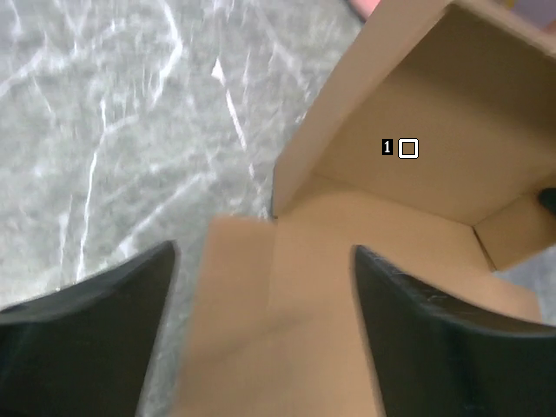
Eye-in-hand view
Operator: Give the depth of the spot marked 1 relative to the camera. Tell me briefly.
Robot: 0.284 m or so.
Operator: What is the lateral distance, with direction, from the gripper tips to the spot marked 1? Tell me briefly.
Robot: Something like 0.115 m to the right.
